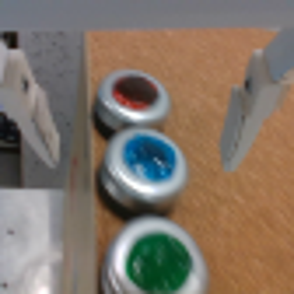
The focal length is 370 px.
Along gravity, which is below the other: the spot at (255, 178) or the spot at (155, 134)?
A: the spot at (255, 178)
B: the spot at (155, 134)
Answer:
A
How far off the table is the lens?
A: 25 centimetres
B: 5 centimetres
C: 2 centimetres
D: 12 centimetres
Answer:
A
